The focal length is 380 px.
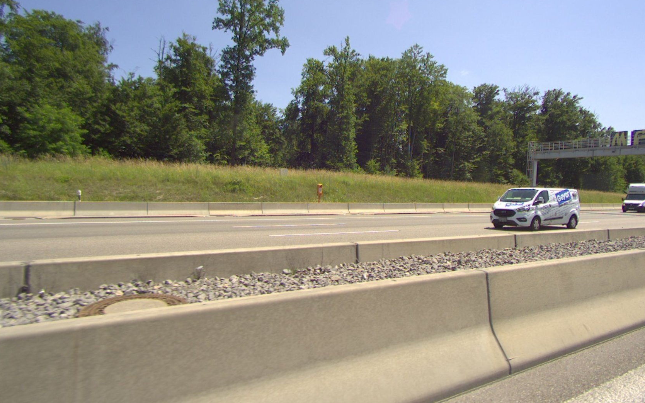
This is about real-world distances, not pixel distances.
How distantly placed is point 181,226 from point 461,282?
1338 centimetres

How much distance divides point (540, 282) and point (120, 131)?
42.6 meters

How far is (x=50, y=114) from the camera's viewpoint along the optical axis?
31.5 meters

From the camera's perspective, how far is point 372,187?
124 ft

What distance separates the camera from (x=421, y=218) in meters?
21.9

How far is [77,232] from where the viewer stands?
12127mm

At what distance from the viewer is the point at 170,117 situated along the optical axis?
43129mm

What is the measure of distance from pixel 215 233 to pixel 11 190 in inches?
671

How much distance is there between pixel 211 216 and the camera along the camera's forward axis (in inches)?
782

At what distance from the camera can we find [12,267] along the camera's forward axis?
22.1ft

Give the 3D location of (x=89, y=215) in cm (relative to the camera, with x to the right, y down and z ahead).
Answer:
(-1179, 69, 1897)

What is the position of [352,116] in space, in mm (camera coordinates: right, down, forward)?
(4444, -12385, 57119)

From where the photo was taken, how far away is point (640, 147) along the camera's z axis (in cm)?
3973

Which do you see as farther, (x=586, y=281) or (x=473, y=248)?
(x=473, y=248)

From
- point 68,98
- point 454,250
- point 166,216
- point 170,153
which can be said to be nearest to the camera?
point 454,250

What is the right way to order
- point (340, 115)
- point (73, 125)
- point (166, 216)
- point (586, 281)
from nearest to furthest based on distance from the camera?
point (586, 281), point (166, 216), point (73, 125), point (340, 115)

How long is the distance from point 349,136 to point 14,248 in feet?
166

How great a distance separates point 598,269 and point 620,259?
60 centimetres

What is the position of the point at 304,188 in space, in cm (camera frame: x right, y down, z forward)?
(-155, -109, 3305)

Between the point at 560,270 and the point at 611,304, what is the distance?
3.30ft

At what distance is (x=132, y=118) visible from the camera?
3781 cm

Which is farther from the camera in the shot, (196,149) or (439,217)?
(196,149)

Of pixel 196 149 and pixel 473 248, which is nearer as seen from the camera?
pixel 473 248
